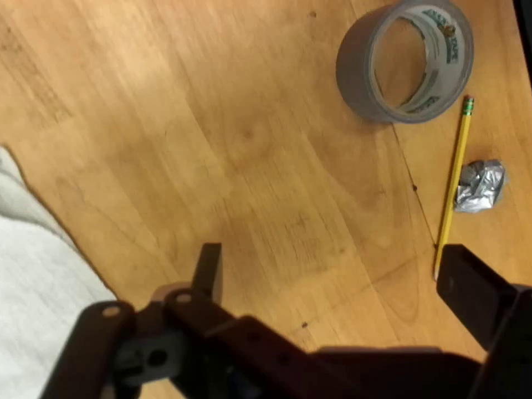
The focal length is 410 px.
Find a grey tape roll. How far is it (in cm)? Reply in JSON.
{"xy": [439, 21], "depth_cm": 31.3}
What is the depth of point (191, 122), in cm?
32.2
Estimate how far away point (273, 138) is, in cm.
34.2
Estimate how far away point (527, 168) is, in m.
0.411
